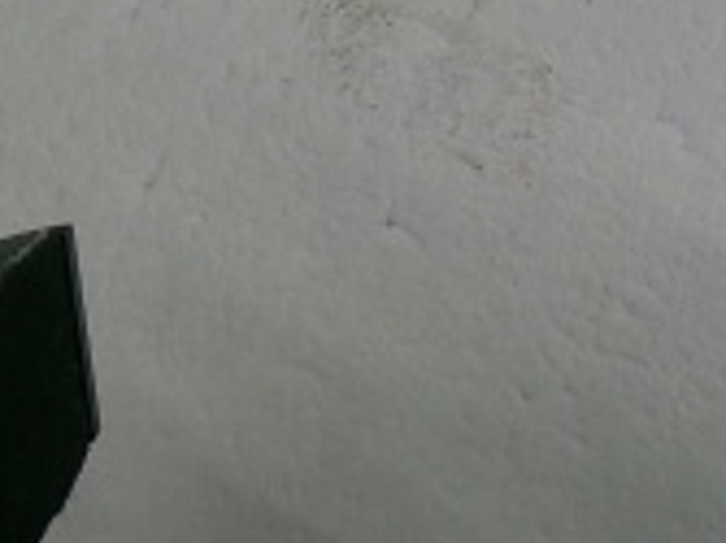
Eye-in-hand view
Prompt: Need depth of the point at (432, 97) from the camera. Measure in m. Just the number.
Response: 0.151

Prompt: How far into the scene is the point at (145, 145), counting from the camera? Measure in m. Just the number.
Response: 0.150

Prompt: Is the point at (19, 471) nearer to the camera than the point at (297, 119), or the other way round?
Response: point at (19, 471)

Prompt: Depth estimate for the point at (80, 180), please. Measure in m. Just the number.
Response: 0.148

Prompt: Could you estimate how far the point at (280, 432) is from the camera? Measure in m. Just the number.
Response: 0.132

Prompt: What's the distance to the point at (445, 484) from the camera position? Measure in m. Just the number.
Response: 0.129

